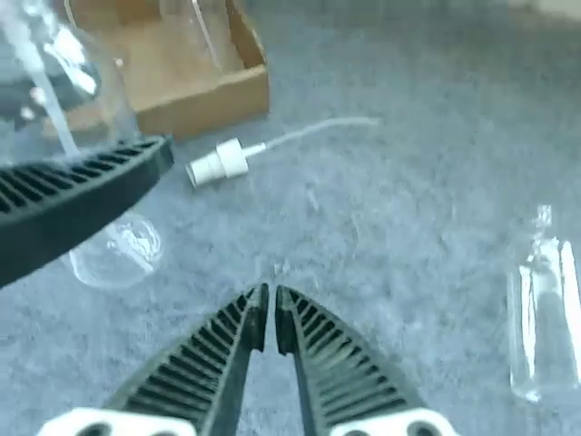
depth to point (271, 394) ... 23 cm
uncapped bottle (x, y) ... (543, 313)
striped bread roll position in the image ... Not in frame
